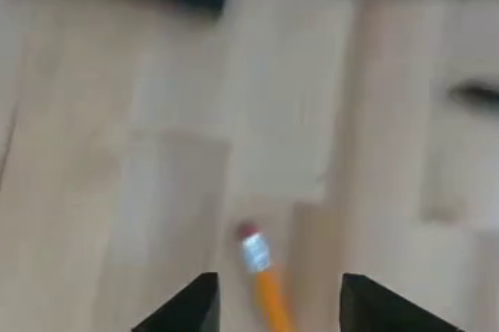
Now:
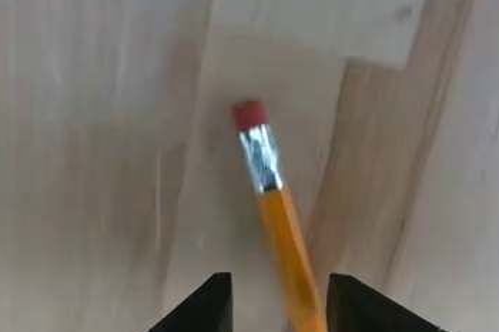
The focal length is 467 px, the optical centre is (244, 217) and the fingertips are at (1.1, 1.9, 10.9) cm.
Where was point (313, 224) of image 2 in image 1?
[285, 294]
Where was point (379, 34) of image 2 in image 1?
[308, 189]
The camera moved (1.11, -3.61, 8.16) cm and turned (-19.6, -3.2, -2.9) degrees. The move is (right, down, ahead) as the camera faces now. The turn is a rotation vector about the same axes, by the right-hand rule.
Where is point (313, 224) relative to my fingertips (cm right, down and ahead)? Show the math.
Match in image 1: (285, 294)
Lens distortion: small
Corrected for the turn = (285, 294) rotated by (19.6, 3.2, 2.9) degrees = (312, 135)
Parallax in y = 135 - 224 = -89 px
Pixels from centre = 135 - 217 = -82 px
Depth = (focal length * move down - pixels from centre * move ahead) / parallax = (467 * (-3.61) - (-82) * 8.16) / (-89) = (-1685.87 - (-669.12)) / (-89) = -1016.75 / (-89) = 11.4 cm
Right of the camera = (x - centre x) * depth / focal length = (313 - 244) * 11.4 / 467 = 1.7 cm
Down from the camera = (y - centre y) * depth / focal length = (224 - 217) * 11.4 / 467 = 0.2 cm
From the fingertips = (right, down, depth) - fingertips = (1.7, 0.2, 11.4) - (1.1, 1.9, 10.9) = (0.6, -1.7, 0.5) cm
Is that point where the fingertips would close? maybe
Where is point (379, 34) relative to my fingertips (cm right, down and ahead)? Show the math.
Match in image 1: (308, 189)
Lens distortion: small
Corrected for the turn = (308, 189) rotated by (19.6, 3.2, 2.9) degrees = (347, 22)
Parallax in x = 347 - 379 = -32 px
Pixels from centre = 347 - 244 = 103 px
Depth = (focal length * move right - pixels from centre * move ahead) / parallax = (467 * 1.11 - 103 * 8.16) / (-32) = (518.37 - 840.48) / (-32) = -322.11 / (-32) = 10.1 cm
Right of the camera = (x - centre x) * depth / focal length = (379 - 244) * 10.1 / 467 = 2.9 cm
Down from the camera = (y - centre y) * depth / focal length = (34 - 217) * 10.1 / 467 = -4.0 cm
From the fingertips = (right, down, depth) - fingertips = (2.9, -4.0, 10.1) - (1.1, 1.9, 10.9) = (1.8, -5.9, -0.8) cm
Is that point where the fingertips would close? no
